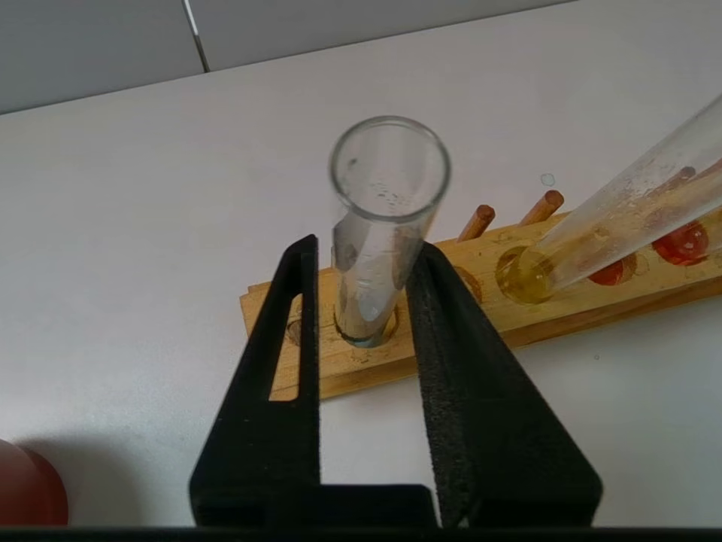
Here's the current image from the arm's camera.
Q: Tell me whether point (364, 71) is closer to the camera than point (95, 498). Write 1 for yes and 0 for no.
A: 0
Q: How far from the camera would you say point (10, 487) is?
A: Approximately 17.6cm.
Q: Which has the lower depth value, point (281, 61) or point (81, 33)?
A: Point (81, 33).
Q: Give me the depth of point (696, 251).
A: Approximately 18.6cm.
Q: What's the camera depth reading for point (469, 52)?
A: Approximately 33.5cm.
Q: How much is the distance from point (81, 33) to point (364, 71)?
A: Approximately 17.3cm.
Q: Length of the straight line joining point (95, 498) and point (281, 61)?
A: Approximately 28.1cm.
